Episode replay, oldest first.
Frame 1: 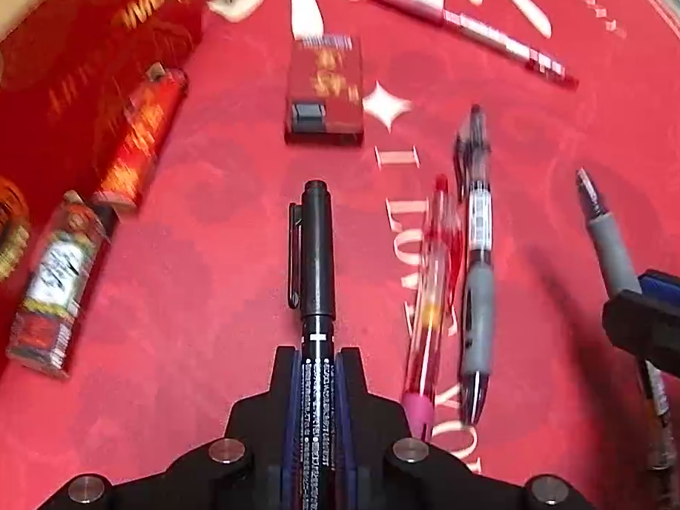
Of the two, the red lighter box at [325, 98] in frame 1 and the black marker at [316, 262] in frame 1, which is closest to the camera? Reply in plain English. The black marker, it seems.
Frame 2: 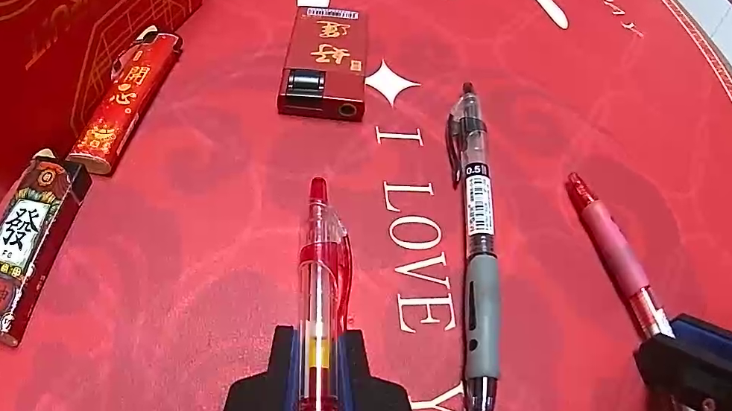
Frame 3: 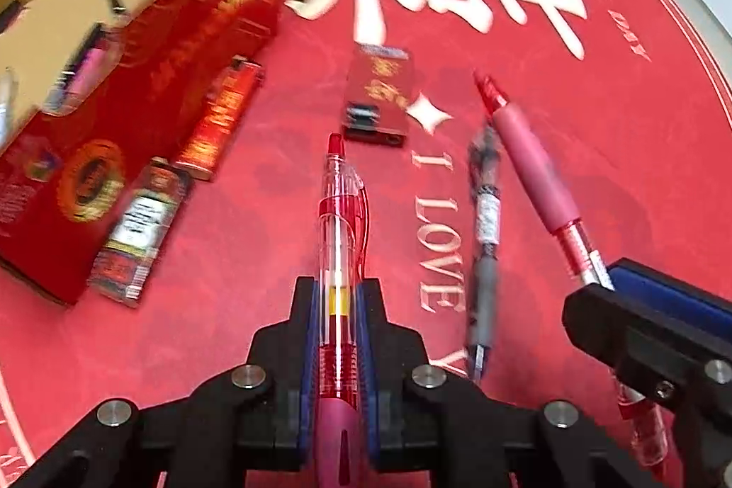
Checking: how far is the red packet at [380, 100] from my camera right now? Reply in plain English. 223 millimeters, roughly.
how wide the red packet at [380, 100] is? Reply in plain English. The red packet at [380, 100]: about 36 millimeters.
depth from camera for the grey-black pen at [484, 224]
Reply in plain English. It's 188 millimeters away.
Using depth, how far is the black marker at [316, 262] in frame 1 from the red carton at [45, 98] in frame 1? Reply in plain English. Roughly 106 millimeters.
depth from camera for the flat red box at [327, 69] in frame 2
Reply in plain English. Around 176 millimeters.
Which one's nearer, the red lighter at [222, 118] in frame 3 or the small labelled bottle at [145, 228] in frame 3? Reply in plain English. The small labelled bottle is in front.
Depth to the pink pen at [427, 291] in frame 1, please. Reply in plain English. The camera is 153 millimeters from the pink pen at [427, 291] in frame 1.
